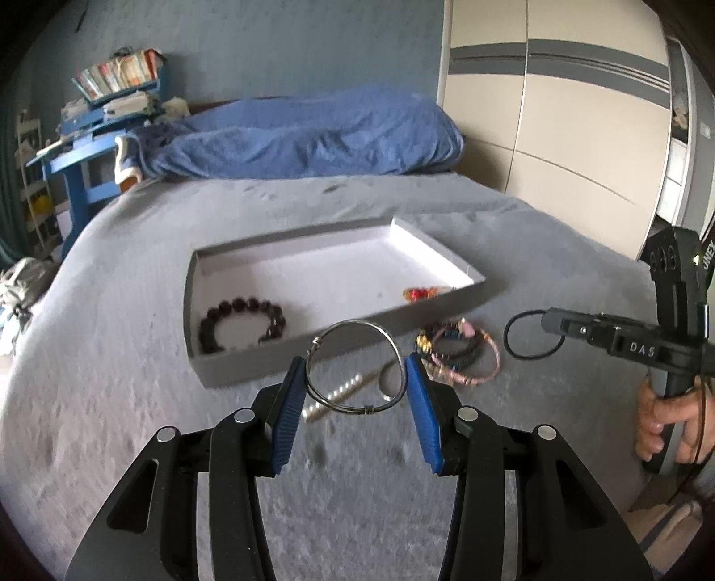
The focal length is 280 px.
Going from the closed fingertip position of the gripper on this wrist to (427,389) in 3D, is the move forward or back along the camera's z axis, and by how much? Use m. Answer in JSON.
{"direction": "back", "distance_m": 0.040}

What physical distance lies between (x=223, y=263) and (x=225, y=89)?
160.0 centimetres

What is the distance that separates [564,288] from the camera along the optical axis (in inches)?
13.74

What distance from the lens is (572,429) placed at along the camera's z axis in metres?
0.156

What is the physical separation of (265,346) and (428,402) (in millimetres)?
131

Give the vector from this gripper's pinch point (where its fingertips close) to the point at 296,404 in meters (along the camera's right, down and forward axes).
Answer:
(-0.022, 0.005, -0.037)

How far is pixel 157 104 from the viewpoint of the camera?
91.5 centimetres

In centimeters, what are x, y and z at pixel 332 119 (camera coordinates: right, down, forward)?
(-10.3, -72.1, 96.0)

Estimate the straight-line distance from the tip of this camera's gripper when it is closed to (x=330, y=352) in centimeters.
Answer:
9.2

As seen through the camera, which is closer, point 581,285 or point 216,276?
point 216,276

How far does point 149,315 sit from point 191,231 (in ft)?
0.805

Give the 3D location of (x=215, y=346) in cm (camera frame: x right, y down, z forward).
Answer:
(-12.1, 4.3, 21.0)

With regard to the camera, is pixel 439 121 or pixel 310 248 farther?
pixel 439 121

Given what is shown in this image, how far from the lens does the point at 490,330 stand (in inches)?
10.36

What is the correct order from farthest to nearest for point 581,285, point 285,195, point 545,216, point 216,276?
point 545,216, point 285,195, point 581,285, point 216,276

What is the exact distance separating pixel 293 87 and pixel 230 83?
1.320 ft

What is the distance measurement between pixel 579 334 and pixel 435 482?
0.501 feet

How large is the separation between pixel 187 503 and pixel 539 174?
1.640m

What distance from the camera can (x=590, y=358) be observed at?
0.223m

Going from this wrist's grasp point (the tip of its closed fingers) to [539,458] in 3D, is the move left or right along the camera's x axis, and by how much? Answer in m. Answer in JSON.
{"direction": "right", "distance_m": 0.049}

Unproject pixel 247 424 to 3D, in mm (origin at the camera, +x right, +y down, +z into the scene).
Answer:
(-32, 37, 69)

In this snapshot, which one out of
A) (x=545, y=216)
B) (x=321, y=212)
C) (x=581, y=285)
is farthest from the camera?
(x=545, y=216)

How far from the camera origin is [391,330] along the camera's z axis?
0.783 feet

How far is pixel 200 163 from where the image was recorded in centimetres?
77.0

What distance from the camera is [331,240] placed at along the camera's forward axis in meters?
0.376

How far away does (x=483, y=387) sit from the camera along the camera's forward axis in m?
0.201
